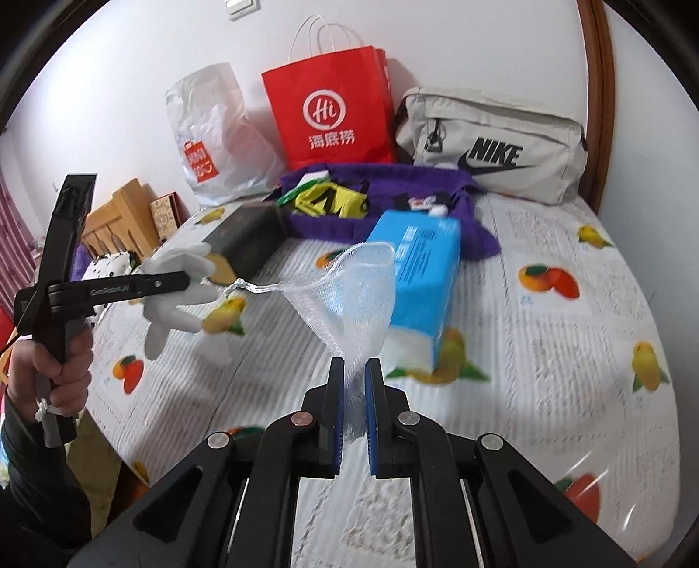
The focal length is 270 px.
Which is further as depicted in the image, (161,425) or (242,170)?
(242,170)

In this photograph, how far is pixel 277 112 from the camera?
44.2cm

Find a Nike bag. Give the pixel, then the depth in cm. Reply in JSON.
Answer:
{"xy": [494, 140], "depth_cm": 34.5}

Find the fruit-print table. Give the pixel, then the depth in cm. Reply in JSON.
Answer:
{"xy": [546, 350], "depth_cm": 20.0}

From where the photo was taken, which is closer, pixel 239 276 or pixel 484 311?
pixel 484 311

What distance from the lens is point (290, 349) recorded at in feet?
0.83

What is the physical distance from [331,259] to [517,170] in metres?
0.35

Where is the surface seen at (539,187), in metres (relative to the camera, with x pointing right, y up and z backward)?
(0.319, 0.191, -0.358)

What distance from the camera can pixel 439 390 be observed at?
199mm

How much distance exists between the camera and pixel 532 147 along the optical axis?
32.4 cm

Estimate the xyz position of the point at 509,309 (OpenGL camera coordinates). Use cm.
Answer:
(15.6, -1.2, -24.1)

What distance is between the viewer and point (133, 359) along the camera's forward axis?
0.27m

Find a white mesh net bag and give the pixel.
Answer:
(354, 297)

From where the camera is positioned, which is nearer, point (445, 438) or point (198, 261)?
point (445, 438)

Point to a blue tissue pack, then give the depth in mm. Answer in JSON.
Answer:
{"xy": [420, 280], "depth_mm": 206}

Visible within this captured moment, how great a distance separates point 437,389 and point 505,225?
0.27m

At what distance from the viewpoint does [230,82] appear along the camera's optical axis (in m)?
0.37

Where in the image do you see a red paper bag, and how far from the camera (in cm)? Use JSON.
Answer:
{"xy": [328, 105], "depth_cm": 41.5}

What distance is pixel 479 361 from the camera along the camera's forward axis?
0.21m

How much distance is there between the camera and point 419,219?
0.27 meters

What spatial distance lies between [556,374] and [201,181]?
27.66 inches

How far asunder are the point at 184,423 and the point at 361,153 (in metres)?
0.53
